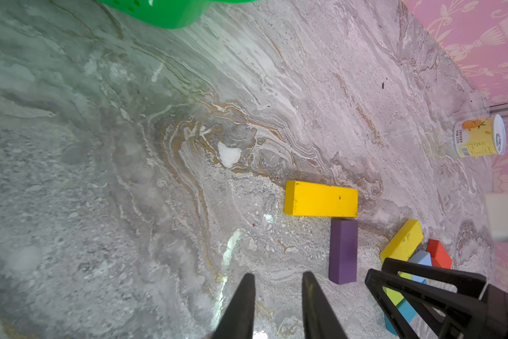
(1) Is the pointing axis of your fingers within 2 inches of the purple block at (x=345, y=229)?
Solution: nope
(2) gripper pushed 10 inches where it points... still short of the light blue block at (x=424, y=255)?
Solution: nope
(3) Left or right of the gripper: the light blue block at (x=424, y=255)? Tell me briefly.
Solution: Right, I think.
